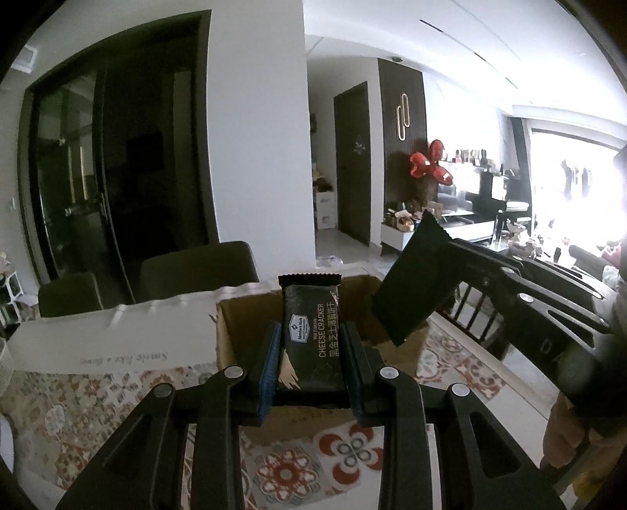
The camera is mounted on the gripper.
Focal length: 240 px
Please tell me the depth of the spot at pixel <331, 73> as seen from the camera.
241.5 centimetres

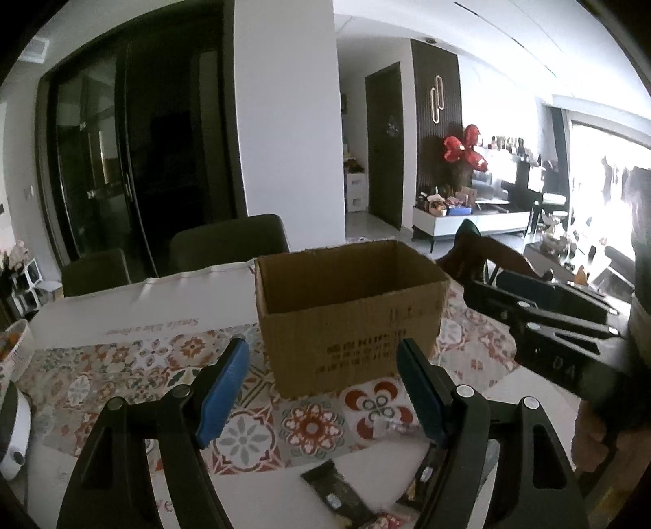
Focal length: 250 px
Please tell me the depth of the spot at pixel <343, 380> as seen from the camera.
31.6 centimetres

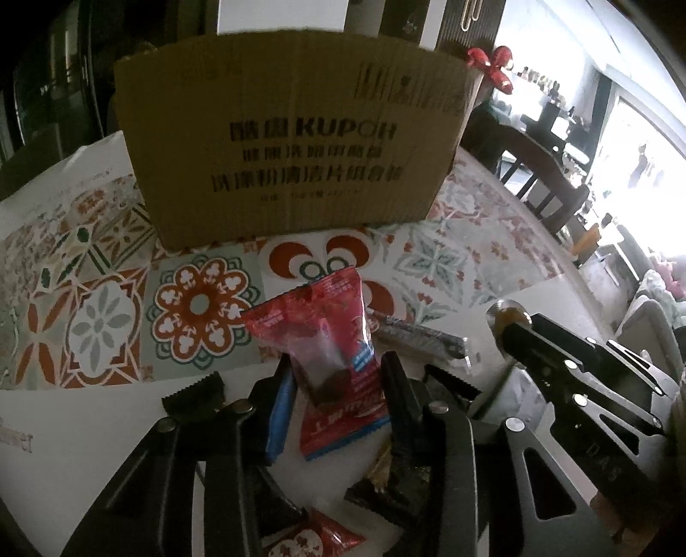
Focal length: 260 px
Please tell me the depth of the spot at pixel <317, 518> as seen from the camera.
8.8 centimetres

